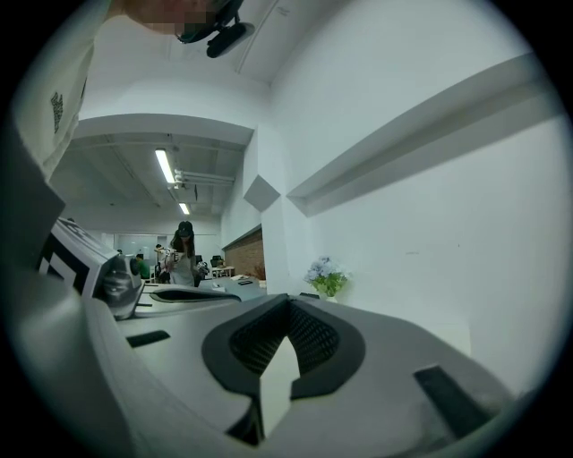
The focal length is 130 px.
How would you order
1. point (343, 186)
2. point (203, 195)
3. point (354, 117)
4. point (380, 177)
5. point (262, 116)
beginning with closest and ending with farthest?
point (354, 117), point (380, 177), point (343, 186), point (262, 116), point (203, 195)

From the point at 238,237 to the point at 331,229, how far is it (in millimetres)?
1898

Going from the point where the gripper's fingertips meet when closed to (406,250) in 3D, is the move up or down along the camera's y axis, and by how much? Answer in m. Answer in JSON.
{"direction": "down", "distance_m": 0.035}

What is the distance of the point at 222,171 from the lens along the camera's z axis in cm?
292.3

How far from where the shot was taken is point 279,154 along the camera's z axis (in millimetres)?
931

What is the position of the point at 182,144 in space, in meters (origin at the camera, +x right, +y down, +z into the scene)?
(-1.747, -1.377, 1.702)

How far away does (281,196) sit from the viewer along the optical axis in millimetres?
857

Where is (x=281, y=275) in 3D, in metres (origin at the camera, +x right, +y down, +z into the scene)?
(-0.037, 0.310, 0.842)

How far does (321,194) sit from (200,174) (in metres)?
2.817

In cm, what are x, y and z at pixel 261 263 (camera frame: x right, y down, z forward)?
(-33.6, 48.3, 174.0)

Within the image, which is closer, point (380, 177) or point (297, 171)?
point (380, 177)

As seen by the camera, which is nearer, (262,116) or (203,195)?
(262,116)

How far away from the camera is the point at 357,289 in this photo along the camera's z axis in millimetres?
584

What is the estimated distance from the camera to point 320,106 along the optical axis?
1.819 ft

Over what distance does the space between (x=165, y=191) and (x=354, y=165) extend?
5331 mm

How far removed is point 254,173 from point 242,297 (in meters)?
0.982

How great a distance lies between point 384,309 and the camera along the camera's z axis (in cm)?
45.8

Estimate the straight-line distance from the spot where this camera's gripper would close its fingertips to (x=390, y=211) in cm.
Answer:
57.4

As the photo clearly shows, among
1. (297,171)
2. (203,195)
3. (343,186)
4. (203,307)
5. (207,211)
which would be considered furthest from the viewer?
(207,211)

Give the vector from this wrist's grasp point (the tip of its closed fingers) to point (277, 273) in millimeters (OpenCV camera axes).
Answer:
(-63, 264, 790)

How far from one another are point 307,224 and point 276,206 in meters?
0.247

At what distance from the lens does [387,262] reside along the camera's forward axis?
1.565 ft

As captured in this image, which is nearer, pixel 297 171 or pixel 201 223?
pixel 297 171

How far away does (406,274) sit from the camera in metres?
0.407

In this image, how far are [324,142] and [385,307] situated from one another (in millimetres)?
789

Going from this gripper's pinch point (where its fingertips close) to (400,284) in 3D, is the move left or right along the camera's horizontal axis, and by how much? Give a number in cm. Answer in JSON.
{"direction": "right", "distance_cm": 45.7}

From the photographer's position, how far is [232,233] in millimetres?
2826
